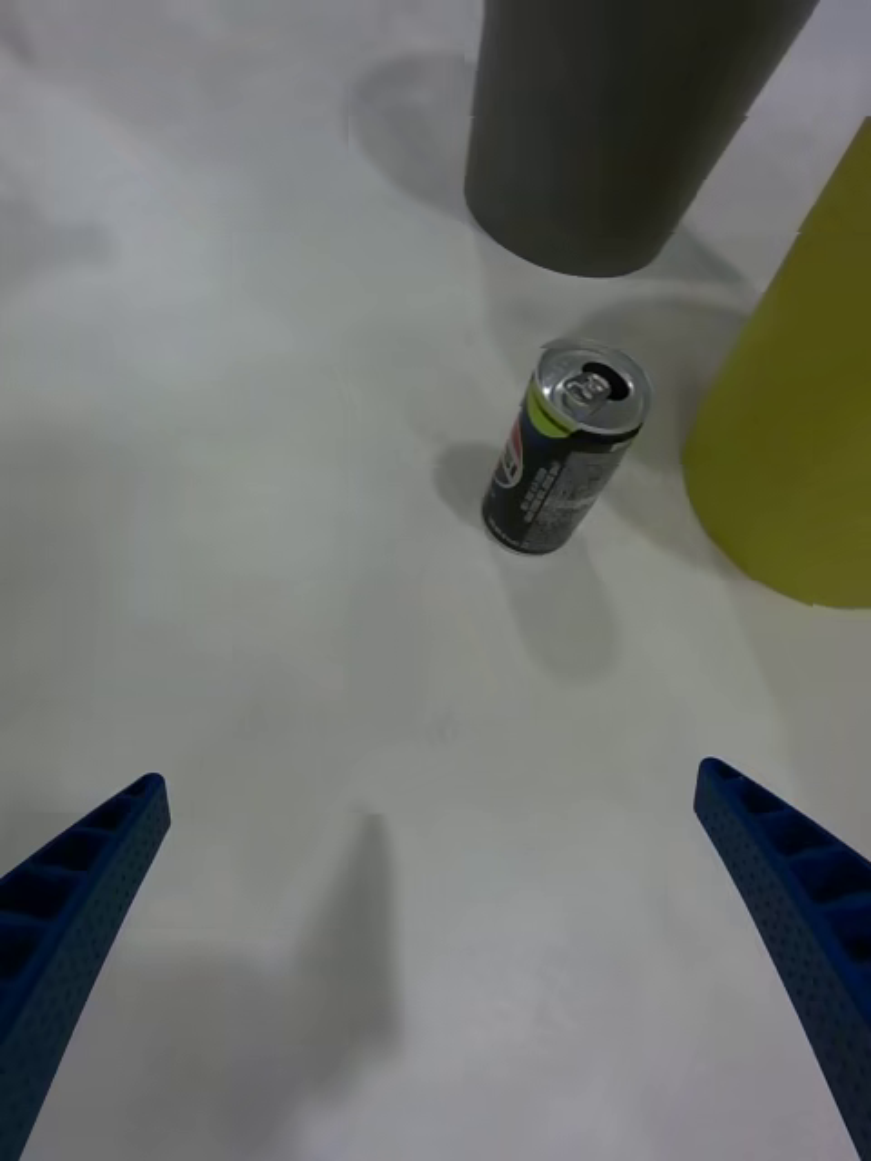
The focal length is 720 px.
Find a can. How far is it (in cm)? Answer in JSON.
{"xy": [563, 447], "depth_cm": 29.9}
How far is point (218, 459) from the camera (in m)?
0.365
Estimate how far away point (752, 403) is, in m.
0.346
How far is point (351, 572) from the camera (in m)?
0.350
